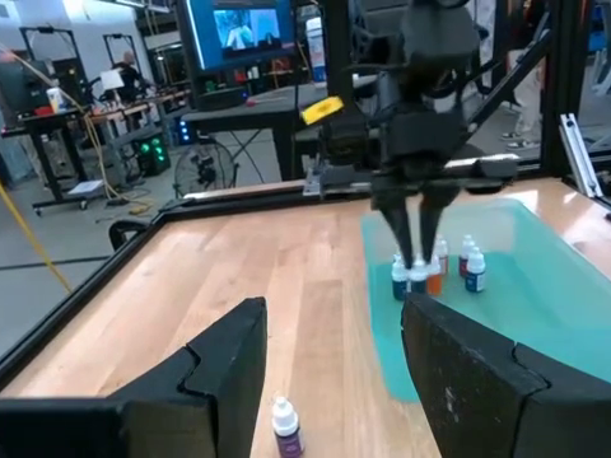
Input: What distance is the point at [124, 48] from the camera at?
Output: 17.0 ft
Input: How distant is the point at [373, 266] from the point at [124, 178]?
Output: 14.6 ft
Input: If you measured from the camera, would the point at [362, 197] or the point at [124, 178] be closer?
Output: the point at [362, 197]
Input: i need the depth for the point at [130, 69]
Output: 15.2 ft
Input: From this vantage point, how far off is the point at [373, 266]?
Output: 1.7 ft
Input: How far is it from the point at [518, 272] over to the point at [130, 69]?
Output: 16.7 ft
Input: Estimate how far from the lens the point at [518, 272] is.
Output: 1.5 ft
